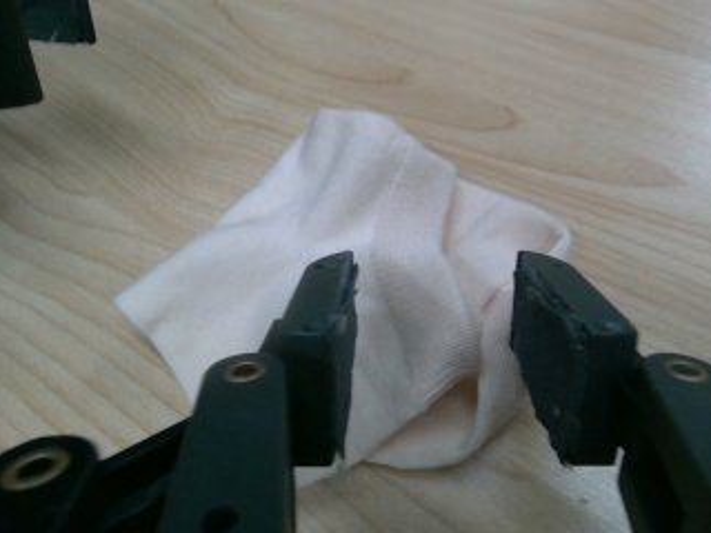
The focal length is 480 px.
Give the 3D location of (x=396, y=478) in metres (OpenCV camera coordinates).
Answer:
(0.009, 0.048, 0.108)

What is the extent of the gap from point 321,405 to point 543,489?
60 mm

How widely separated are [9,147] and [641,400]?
0.214 metres

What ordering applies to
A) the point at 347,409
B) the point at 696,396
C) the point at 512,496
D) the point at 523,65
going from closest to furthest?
the point at 696,396, the point at 347,409, the point at 512,496, the point at 523,65

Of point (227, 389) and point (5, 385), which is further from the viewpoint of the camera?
point (5, 385)

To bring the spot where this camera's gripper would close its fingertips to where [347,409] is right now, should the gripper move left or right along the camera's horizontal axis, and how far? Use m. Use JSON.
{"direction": "left", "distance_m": 0.020}

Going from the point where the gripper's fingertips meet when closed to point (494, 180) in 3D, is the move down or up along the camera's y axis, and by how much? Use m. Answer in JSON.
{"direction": "up", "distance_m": 0.034}

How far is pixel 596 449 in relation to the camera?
0.236 feet

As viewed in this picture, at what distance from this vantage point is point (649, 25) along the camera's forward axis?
0.158 meters

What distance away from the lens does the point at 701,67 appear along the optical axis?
0.145 meters

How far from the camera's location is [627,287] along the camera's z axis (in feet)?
0.385

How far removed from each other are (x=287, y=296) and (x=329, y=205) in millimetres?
25

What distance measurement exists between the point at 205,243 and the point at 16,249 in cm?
8.0

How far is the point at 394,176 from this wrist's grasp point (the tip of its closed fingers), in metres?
0.031

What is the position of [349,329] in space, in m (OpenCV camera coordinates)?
(-0.001, 0.011, 0.084)

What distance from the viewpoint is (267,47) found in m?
0.187

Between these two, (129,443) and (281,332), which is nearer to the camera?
(281,332)

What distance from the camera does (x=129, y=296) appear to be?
133 millimetres

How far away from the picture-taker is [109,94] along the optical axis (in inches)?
7.47

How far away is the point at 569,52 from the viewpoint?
6.23 inches

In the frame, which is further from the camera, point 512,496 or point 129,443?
point 129,443

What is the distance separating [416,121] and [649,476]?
0.123 meters

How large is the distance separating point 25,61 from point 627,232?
0.153 m

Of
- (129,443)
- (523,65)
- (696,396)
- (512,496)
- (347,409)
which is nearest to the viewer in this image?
(696,396)

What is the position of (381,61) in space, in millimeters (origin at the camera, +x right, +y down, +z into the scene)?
(9, -74, 172)

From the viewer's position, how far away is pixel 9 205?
171 mm

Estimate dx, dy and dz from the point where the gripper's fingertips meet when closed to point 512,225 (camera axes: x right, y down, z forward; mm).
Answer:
(19, -18, 2)
